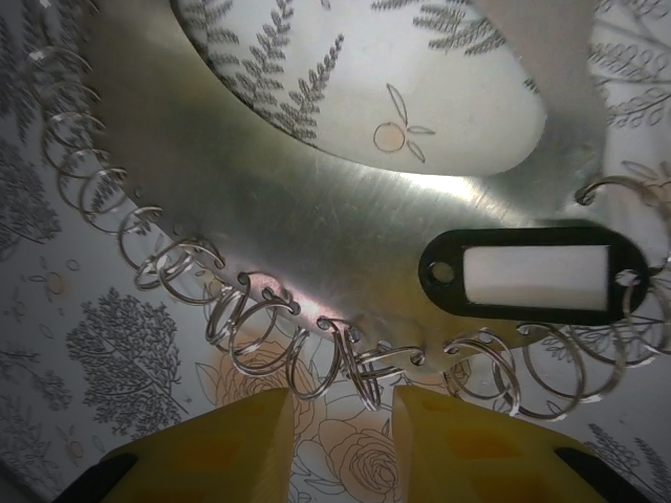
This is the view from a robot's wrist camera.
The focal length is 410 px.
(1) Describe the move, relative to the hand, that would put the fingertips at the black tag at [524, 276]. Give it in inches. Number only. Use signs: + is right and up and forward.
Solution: 1.7, 1.0, 0.5
